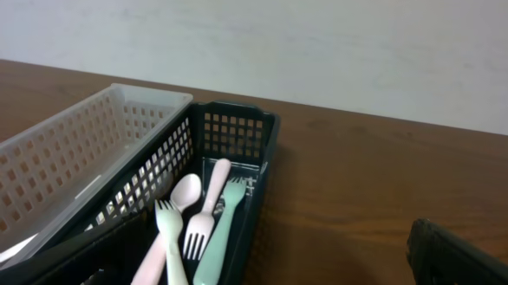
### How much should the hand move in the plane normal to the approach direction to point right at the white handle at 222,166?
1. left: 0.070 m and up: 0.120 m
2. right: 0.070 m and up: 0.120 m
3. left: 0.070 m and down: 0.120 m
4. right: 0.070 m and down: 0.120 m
3.

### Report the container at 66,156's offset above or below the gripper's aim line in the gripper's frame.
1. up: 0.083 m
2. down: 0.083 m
2.

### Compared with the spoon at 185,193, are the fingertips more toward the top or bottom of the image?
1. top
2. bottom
2.

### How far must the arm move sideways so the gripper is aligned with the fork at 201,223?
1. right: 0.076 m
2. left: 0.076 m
2.

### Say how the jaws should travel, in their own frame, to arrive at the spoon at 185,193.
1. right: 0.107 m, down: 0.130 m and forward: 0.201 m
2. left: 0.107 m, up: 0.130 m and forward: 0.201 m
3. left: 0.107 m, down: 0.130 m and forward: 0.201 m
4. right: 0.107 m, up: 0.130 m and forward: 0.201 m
3.

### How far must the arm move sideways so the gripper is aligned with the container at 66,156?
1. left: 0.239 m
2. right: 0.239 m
1.

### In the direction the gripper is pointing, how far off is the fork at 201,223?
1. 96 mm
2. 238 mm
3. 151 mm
3.

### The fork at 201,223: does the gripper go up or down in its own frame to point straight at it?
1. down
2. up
1.

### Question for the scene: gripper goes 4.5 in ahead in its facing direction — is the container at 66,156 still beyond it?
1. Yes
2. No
1.

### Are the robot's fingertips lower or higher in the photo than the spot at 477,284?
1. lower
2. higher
2.

